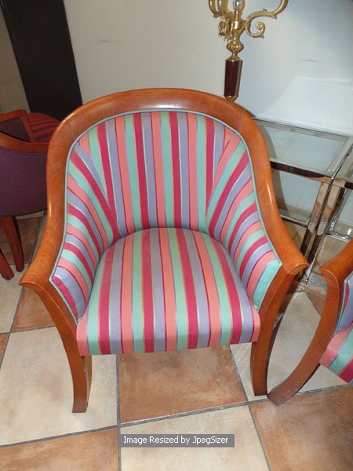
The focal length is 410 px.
Operator: Would the striped seat cushion located at column 165, row 295 make it through a 1 meter-wide passage? (Y/N)
Robot: Y
Operator: Would a 0.06 meters slot accommodate the chair front leg located at column 267, row 331 widthwise? (Y/N)
Robot: Y
Operator: From where this photo was taken, how far away is the chair front leg located at column 267, row 331? Give it in meters. A rough figure will do. Tell me briefly.
Robot: Its depth is about 1.2 meters.
Operator: What's the distance from my viewpoint to the striped seat cushion located at column 165, row 295? Give it in meters. A rough figure will do. Tell me briefly.
Robot: That's 1.2 meters.
